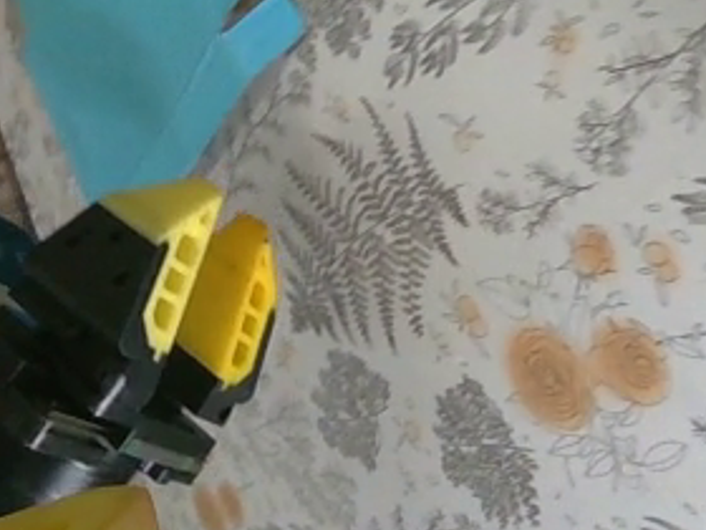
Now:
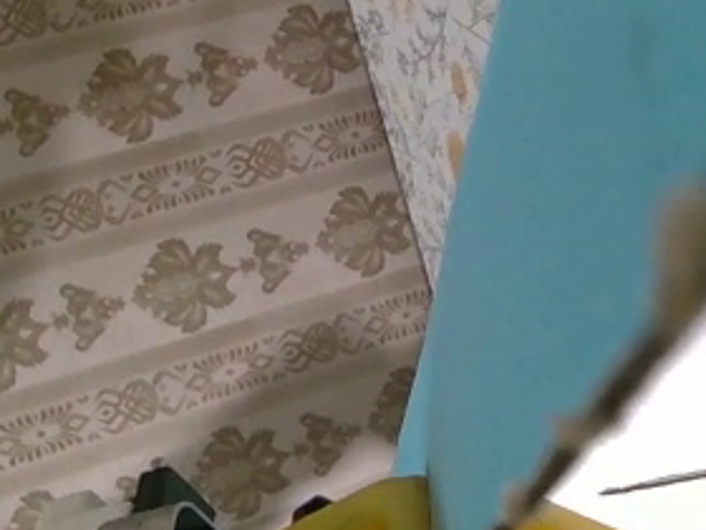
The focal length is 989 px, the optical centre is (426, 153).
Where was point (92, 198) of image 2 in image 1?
out of view
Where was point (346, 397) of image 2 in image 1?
out of view
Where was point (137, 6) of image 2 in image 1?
out of view
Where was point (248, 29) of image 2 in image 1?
out of view
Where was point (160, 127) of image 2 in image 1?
out of view
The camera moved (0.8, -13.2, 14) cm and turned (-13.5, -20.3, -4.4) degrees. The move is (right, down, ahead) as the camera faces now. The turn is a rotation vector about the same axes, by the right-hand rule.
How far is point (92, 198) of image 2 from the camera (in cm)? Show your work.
In image 1: out of view, so can't triangulate
Depth by eye ≈ 69.5 cm
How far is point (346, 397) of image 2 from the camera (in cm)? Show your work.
In image 1: out of view, so can't triangulate
Depth by eye ≈ 73.4 cm
